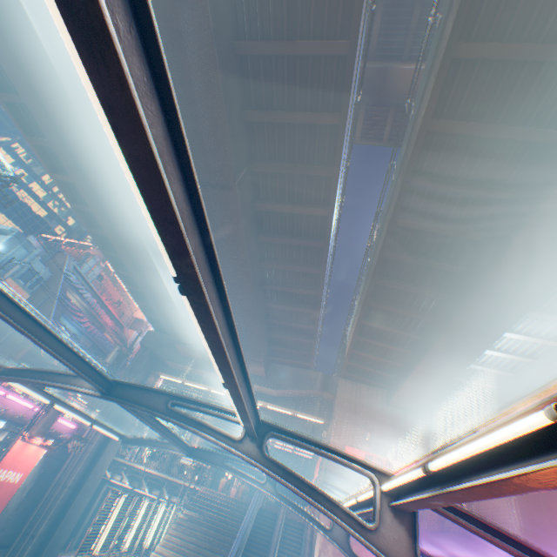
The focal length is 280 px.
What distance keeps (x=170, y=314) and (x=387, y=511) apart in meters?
16.7

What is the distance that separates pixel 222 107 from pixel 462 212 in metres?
8.84

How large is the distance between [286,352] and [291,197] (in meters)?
13.8

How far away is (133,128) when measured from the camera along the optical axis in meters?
1.32

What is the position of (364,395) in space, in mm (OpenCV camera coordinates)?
(6305, 8610, 20484)

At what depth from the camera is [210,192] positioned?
409 inches

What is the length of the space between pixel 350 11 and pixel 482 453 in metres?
9.79

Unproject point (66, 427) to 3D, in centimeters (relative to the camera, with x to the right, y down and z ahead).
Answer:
(-1535, 1081, 2017)

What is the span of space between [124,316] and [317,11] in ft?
164

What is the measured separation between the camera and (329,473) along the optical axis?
57.1ft

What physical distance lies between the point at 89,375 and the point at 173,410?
1.92 metres

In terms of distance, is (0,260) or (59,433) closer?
(59,433)

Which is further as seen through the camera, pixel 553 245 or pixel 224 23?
pixel 553 245

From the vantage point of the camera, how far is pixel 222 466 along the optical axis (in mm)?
11445

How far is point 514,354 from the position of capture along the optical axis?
47.3ft

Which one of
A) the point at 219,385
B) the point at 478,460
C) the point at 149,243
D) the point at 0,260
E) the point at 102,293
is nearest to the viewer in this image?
the point at 478,460

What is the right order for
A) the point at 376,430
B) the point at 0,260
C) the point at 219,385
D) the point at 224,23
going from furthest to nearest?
the point at 0,260, the point at 219,385, the point at 376,430, the point at 224,23

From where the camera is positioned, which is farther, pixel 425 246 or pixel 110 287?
pixel 110 287

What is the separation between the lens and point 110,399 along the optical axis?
6.38m

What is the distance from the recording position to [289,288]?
609 inches

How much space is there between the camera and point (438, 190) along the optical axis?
9727 millimetres

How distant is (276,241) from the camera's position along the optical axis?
13086mm

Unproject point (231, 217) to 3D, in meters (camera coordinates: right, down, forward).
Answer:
(-1.84, -2.42, 10.98)
